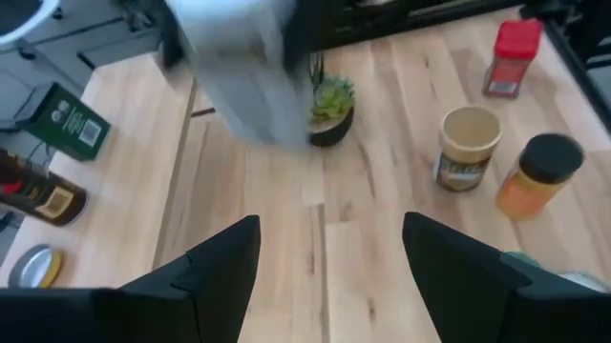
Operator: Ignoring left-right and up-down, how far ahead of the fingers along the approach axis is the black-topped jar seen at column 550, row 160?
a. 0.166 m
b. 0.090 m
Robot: a
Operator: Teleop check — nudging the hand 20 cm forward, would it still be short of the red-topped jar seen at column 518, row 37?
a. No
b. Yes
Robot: b
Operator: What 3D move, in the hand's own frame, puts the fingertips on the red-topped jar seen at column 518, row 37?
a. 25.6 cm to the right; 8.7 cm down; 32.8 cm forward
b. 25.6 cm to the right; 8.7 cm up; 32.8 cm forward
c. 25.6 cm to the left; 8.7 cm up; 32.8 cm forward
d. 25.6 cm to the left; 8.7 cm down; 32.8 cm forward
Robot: b
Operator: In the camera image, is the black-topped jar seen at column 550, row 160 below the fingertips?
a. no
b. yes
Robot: a
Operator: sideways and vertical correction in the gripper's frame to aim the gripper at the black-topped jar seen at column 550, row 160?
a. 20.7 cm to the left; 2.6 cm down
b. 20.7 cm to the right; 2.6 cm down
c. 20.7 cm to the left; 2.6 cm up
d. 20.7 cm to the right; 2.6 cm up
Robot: b
